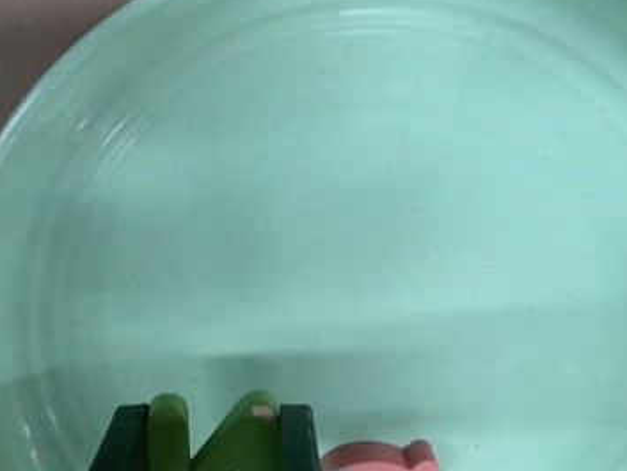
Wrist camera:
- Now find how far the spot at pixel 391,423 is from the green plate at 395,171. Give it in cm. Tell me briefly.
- The green plate at 395,171 and the spot at pixel 391,423 are 6.8 centimetres apart.
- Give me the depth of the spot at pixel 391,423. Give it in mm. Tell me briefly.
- The distance from the camera to the spot at pixel 391,423 is 187 millimetres.
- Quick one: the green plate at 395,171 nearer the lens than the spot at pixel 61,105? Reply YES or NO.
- NO
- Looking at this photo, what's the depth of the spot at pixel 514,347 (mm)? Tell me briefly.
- The camera is separated from the spot at pixel 514,347 by 181 millimetres.
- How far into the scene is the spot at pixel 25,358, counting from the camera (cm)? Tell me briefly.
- The estimated depth of the spot at pixel 25,358 from the camera is 16.5 centimetres.
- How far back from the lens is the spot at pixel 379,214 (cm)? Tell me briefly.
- The camera is separated from the spot at pixel 379,214 by 16.8 centimetres.
